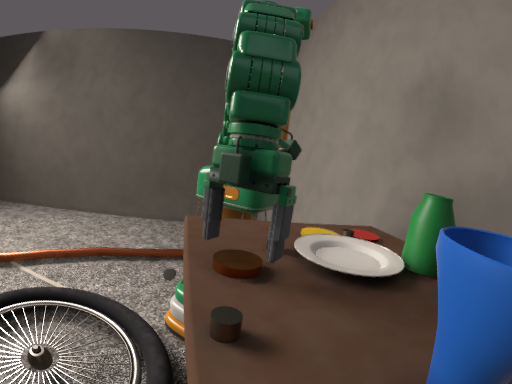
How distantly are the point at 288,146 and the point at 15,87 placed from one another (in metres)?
4.042

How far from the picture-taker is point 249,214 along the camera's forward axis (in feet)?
3.595

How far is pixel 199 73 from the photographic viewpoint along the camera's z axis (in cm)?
291.8

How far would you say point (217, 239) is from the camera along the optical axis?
1.504 feet

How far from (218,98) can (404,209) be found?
8.475ft

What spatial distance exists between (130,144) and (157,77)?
2.897ft

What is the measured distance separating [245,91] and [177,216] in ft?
10.036

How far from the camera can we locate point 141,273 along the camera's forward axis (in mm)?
1711

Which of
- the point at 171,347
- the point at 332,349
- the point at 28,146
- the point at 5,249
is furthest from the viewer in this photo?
the point at 28,146

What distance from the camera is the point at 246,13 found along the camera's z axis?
0.300 m

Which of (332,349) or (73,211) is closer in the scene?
(332,349)

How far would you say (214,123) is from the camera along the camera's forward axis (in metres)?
3.078

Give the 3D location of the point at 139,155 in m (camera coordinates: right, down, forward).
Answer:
(-1.413, -0.443, 2.907)

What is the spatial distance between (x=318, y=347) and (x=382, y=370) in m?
0.063

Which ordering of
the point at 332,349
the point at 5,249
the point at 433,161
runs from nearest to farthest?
the point at 332,349, the point at 433,161, the point at 5,249

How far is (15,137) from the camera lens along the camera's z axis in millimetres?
2366

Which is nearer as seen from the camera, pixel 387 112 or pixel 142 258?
pixel 387 112

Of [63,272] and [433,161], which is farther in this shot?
[63,272]

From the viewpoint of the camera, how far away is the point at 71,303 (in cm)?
103.3

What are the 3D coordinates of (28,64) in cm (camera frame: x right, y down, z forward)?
(-307.9, -172.5, 223.3)

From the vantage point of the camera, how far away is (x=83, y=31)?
2390mm

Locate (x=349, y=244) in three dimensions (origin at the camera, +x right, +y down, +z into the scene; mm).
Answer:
(186, 105, 486)

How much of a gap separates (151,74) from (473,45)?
10.265 ft
